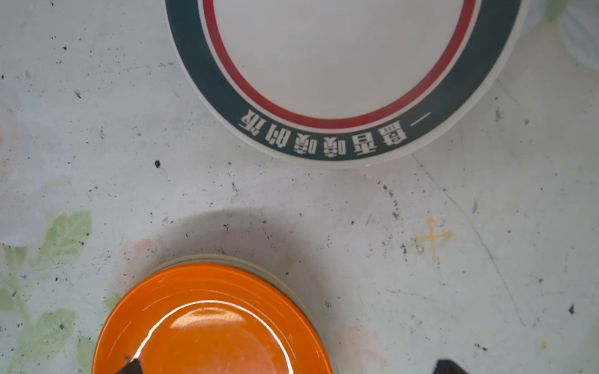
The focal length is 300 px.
the white plate near [344, 21] depth (from camera)	16.8 centimeters
depth reading for the point at [147, 5]	20.2 centimeters
the point at [194, 372] depth (from camera)	18.5 centimeters
the point at [194, 59] depth value	15.9 centimeters
